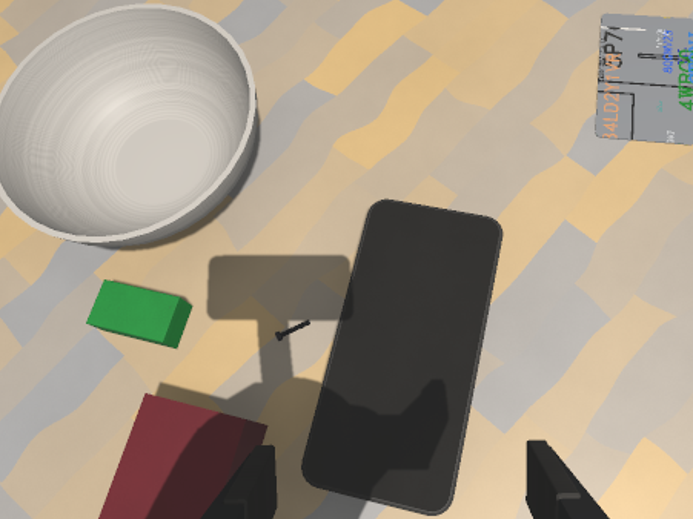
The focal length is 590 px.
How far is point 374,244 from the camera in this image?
0.313 meters

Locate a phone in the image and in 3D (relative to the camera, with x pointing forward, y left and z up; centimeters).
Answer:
(404,358), at (28.9, -3.0, -5.0)

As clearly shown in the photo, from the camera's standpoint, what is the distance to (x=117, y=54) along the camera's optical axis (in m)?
0.358

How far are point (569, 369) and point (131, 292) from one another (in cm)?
22.6

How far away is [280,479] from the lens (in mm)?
287

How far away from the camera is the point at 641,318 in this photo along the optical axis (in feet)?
0.934

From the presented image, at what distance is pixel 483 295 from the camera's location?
29.4cm

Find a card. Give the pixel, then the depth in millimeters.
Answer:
(647, 79), 330 millimeters

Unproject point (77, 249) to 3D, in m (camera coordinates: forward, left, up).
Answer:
(0.350, 0.151, 0.005)

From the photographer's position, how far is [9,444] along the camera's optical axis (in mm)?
316

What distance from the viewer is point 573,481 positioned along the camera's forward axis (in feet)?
0.446

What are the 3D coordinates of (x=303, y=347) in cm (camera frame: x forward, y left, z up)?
(30.8, 2.2, -4.6)

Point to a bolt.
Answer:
[289, 330]

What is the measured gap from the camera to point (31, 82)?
0.341 meters

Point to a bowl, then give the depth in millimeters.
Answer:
[123,126], 369 millimeters

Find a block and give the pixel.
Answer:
(148, 516)

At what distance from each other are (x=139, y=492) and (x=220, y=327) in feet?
0.294
